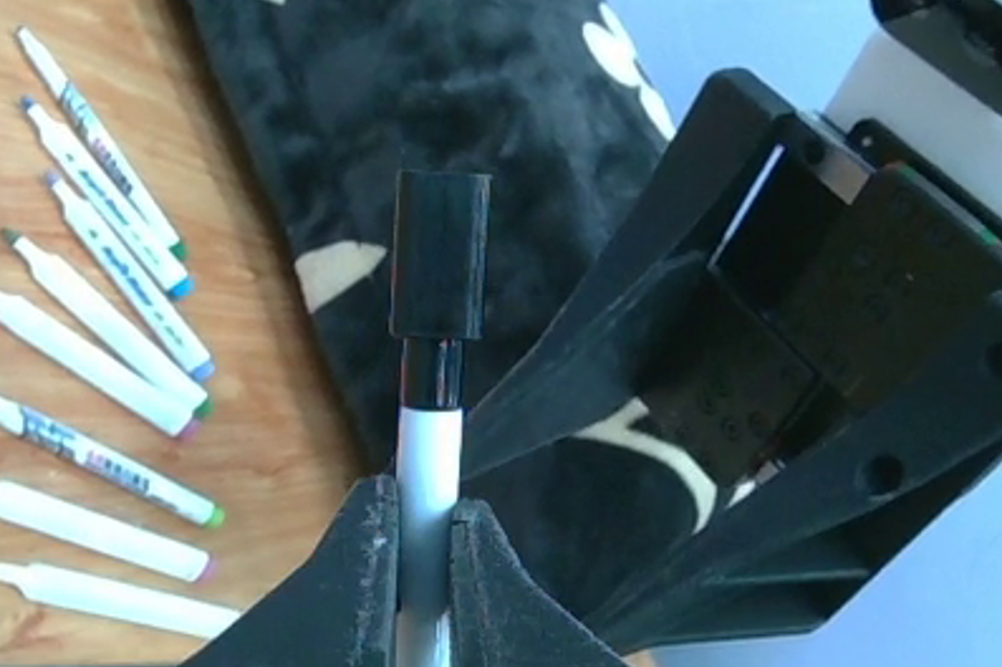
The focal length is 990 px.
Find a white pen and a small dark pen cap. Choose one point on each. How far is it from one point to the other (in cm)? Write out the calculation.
White pen: at (16, 312), depth ~ 36.8 cm
Small dark pen cap: at (442, 208), depth ~ 13.2 cm
Gap in the image plane ~ 15.7 cm
Depth gap = 36.8 - 13.2 = 23.6 cm
Distance = sqrt(gap in the image plane**2 + depth gap**2) = sqrt(15.7**2 + 23.6**2) = 28.3 cm
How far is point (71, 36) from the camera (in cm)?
50.4
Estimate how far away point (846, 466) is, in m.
0.207
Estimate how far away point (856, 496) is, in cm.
20.6
